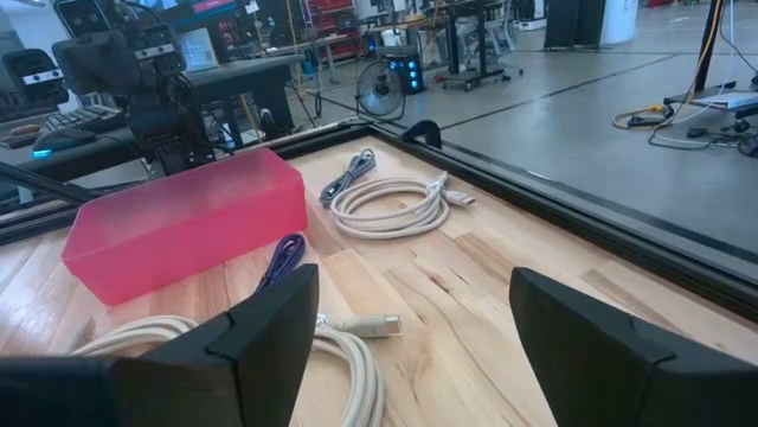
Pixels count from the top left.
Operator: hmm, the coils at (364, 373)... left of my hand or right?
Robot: left
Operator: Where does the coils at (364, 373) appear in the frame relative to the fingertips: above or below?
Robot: below
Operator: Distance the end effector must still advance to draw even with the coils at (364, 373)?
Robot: 11.2 centimetres
